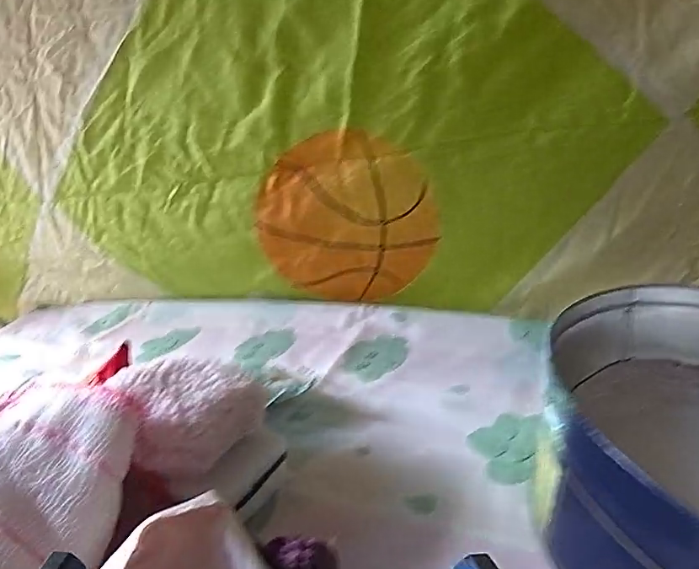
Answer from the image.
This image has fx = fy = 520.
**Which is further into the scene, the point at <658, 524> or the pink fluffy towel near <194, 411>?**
the pink fluffy towel near <194, 411>

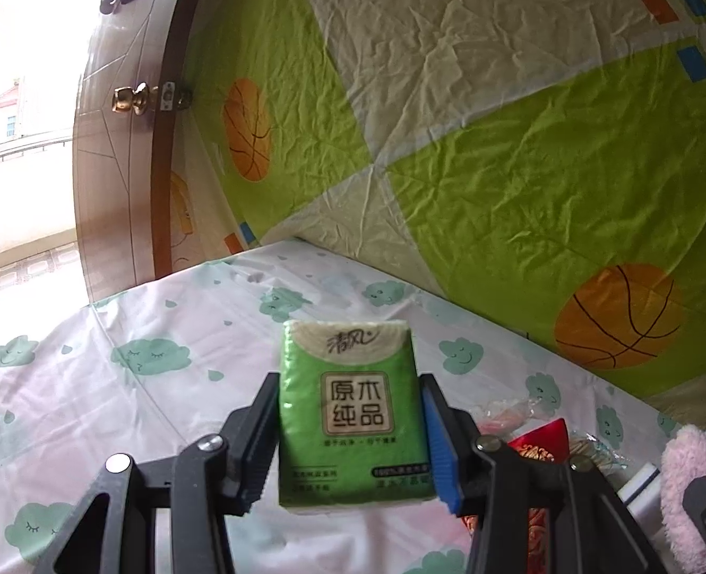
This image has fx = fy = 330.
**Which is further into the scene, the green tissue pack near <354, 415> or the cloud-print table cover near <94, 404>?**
the cloud-print table cover

